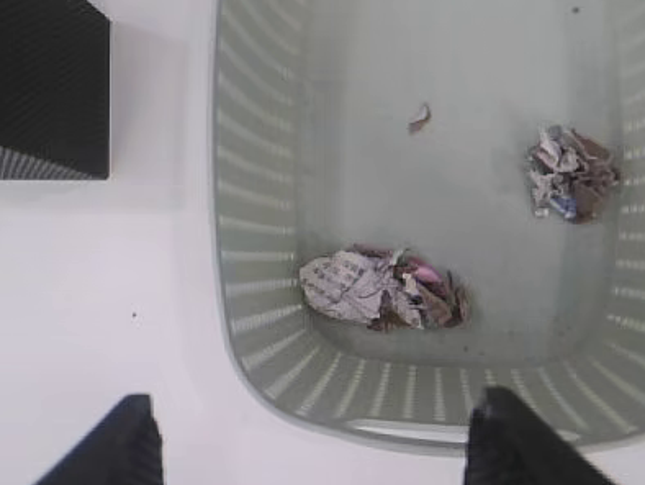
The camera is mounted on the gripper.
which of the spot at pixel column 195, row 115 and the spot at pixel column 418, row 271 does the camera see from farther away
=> The spot at pixel column 195, row 115 is further away.
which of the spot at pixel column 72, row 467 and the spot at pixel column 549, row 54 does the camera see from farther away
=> The spot at pixel column 549, row 54 is further away.
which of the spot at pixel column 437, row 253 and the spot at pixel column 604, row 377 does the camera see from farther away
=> The spot at pixel column 437, row 253 is further away.
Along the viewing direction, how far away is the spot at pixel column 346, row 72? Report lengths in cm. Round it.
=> Estimated at 34 cm.
